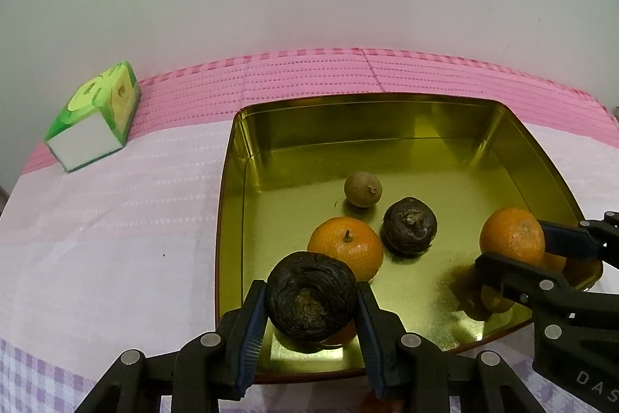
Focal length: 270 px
How much jaw opening does the dark fruit require? Answer in a sentence.

Measured across, the dark fruit comes to 3.7 centimeters.

How far does the tissue pack lie from the point of view of this shot? Answer in a sentence.

The z-distance from the camera to the tissue pack is 20.8 centimeters.

Not the length, the width: how wide is the longan? Answer in a sentence.

The width of the longan is 2.5 centimeters.

